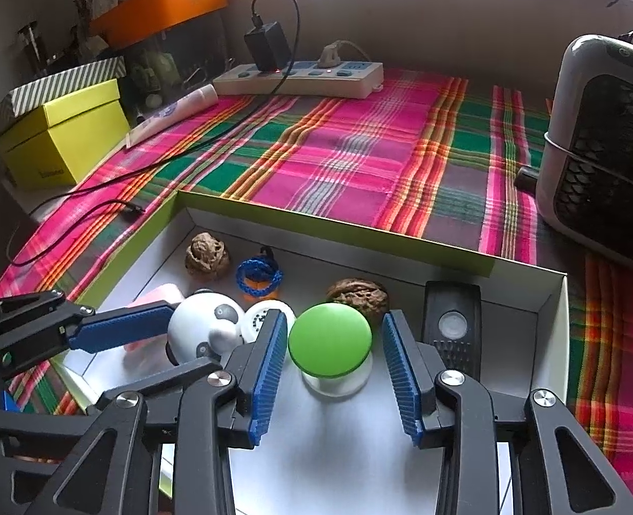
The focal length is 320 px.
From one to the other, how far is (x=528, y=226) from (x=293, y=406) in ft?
0.59

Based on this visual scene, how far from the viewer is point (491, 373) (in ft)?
0.41

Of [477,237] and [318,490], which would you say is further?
[477,237]

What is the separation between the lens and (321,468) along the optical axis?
11.4cm

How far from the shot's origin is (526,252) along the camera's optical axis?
164 millimetres

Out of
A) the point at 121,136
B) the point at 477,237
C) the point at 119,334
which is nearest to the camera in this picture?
the point at 119,334

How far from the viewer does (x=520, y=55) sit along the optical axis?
31.1 centimetres

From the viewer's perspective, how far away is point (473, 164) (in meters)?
0.23

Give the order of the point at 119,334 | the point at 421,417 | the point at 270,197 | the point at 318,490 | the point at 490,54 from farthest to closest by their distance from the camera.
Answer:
the point at 490,54, the point at 270,197, the point at 119,334, the point at 318,490, the point at 421,417

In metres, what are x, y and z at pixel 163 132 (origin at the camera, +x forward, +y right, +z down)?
(0.373, -0.213, -0.169)

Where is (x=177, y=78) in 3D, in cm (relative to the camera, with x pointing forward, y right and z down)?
(45.4, -25.1, -31.2)

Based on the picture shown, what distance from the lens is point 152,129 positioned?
362mm

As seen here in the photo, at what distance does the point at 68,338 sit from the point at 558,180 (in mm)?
269

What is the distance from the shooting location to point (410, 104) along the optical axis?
0.31 m

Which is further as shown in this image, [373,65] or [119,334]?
[373,65]

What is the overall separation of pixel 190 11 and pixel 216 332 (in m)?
0.52

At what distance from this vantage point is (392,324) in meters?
0.11

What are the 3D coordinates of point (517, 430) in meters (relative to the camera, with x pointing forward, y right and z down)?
(0.062, 0.052, 0.047)

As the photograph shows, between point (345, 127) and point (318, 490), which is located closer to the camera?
point (318, 490)

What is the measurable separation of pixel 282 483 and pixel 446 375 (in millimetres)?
89

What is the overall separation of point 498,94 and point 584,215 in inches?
10.24

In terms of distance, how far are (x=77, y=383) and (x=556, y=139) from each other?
0.31 m

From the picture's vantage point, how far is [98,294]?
160 mm
